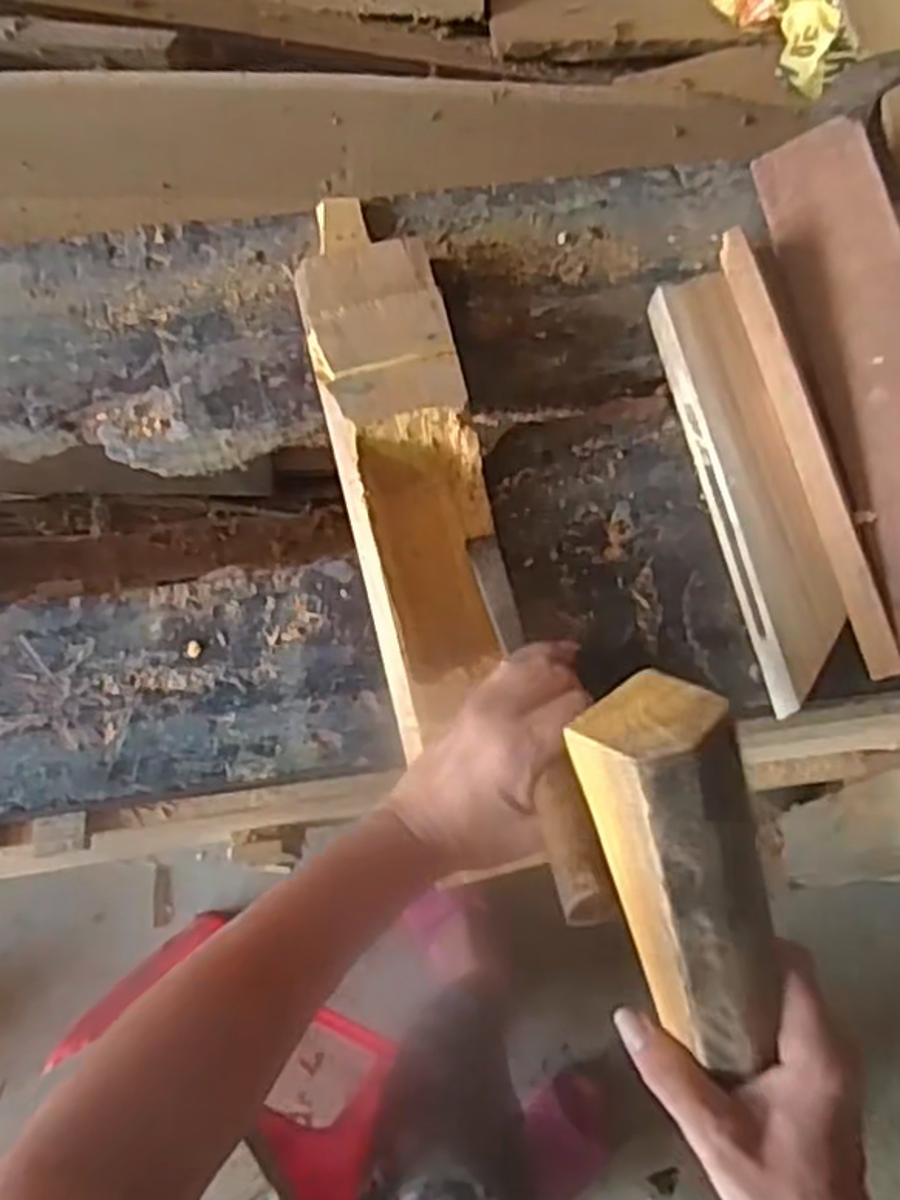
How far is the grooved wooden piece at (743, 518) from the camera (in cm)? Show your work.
Edges: (669, 284), (808, 697)
Real size ≈ 27.1 cm
Size in the image = sqrt((808 - 669)^2 + (697 - 284)^2) = 436 px
Focal length ≈ 950 px
Depth = focal length * real size / size in the image = 950 * 27.1 / 436 = 59.0 cm
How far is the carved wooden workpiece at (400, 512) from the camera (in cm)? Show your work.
Edges: (324, 198), (447, 721)
Real size ≈ 33.7 cm
Size in the image = sqrt((447 - 324)^2 + (721 - 198)^2) = 537 px
Depth = focal length * real size / size in the image = 950 * 33.7 / 537 = 59.6 cm
